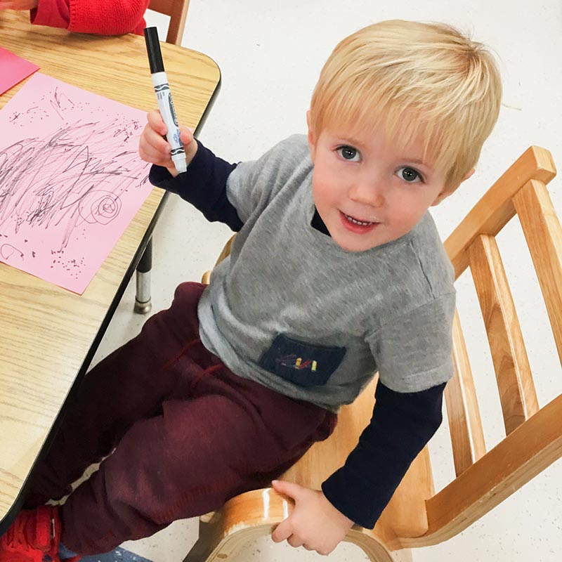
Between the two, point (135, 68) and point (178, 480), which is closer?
point (178, 480)

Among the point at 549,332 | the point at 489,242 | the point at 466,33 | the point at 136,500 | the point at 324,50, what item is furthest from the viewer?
the point at 324,50

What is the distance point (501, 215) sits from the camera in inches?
30.1

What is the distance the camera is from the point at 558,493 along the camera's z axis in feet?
4.13

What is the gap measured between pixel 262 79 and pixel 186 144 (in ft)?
4.27

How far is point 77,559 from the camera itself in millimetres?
770

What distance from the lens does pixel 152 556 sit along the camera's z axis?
3.42 feet

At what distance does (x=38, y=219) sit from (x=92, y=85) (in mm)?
242

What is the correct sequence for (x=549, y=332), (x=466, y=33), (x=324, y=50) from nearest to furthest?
(x=466, y=33) → (x=549, y=332) → (x=324, y=50)

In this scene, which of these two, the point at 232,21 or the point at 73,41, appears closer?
the point at 73,41

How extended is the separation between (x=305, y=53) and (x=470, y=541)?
5.12ft

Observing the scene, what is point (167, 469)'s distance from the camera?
26.4 inches

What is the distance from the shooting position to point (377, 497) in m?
0.64

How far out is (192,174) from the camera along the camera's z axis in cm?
70

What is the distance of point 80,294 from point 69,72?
1.21ft

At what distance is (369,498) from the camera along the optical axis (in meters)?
0.64

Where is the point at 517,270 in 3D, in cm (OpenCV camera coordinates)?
(65, -3, 159)

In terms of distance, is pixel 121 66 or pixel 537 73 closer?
pixel 121 66

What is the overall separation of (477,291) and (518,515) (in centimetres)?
69

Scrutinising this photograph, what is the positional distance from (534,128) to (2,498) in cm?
193

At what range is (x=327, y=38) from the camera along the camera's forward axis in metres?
2.03

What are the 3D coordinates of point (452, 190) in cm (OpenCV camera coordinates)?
(17, -9, 58)

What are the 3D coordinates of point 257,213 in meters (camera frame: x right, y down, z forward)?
(-0.03, -0.08, 0.73)
